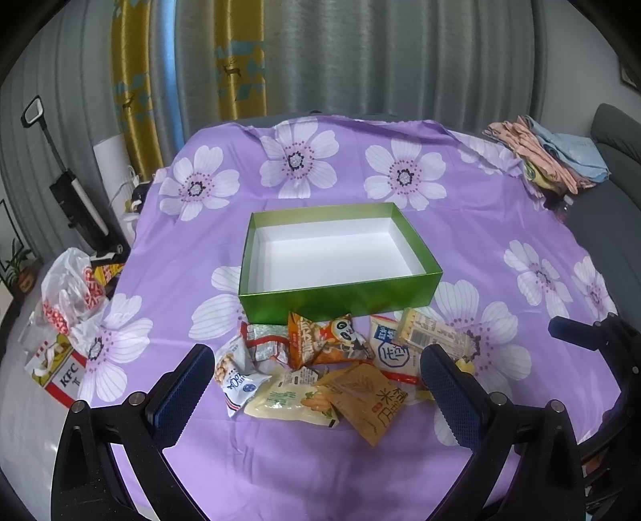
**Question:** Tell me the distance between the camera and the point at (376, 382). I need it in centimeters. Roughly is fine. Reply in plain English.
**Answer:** The estimated depth of the point at (376, 382) from the camera is 24 cm.

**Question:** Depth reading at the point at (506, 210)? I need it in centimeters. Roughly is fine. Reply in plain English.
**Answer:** The point at (506, 210) is at a depth of 56 cm.

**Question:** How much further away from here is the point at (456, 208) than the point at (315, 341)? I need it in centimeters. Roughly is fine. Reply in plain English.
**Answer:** From the viewpoint, the point at (456, 208) is farther than the point at (315, 341) by approximately 30 cm.

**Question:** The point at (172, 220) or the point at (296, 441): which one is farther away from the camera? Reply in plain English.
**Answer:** Measured from the camera, the farther of the point at (172, 220) and the point at (296, 441) is the point at (172, 220).

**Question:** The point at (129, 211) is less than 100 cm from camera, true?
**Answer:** Yes

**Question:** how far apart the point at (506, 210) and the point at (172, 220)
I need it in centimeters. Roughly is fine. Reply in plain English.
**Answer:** Straight-line distance, the point at (506, 210) to the point at (172, 220): 92 cm.

